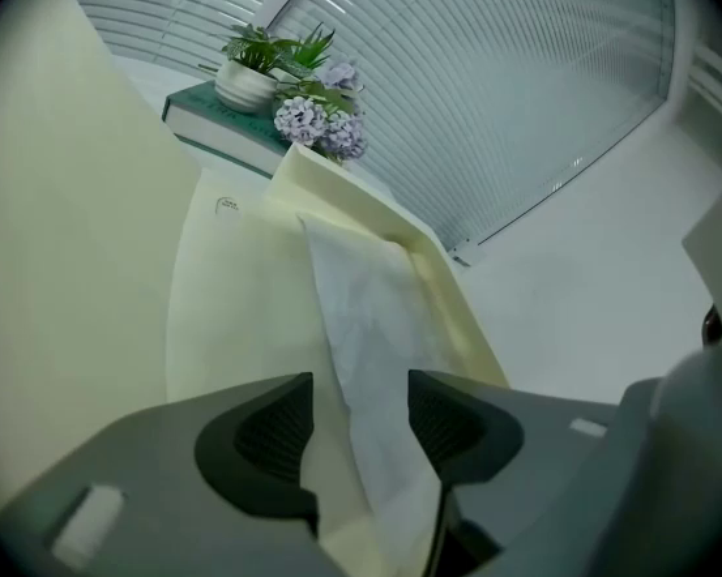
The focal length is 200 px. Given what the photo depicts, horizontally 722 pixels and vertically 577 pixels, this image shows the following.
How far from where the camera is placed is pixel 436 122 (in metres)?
0.38

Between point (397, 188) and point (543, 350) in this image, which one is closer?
point (397, 188)

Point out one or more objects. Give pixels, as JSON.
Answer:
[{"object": "sheet", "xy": [368, 328]}]

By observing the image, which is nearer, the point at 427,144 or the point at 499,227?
the point at 427,144

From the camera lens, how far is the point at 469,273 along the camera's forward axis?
994 millimetres

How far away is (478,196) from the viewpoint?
630mm

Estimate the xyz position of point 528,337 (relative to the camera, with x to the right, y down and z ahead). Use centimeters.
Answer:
(81.2, 24.9, 77.3)

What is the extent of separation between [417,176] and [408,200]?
8.9cm

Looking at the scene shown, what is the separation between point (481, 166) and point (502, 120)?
0.16 metres

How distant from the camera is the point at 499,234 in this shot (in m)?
0.87

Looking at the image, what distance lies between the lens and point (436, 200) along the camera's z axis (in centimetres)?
62.1

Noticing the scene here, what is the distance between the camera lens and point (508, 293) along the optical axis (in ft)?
2.81

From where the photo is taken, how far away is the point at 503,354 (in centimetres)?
83.2

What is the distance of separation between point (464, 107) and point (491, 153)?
200mm

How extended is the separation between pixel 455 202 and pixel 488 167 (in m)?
0.17

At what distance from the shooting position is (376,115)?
0.36 metres

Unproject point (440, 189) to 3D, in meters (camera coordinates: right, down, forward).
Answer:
(0.265, -0.329, 0.583)

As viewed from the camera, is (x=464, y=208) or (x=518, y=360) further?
(x=518, y=360)
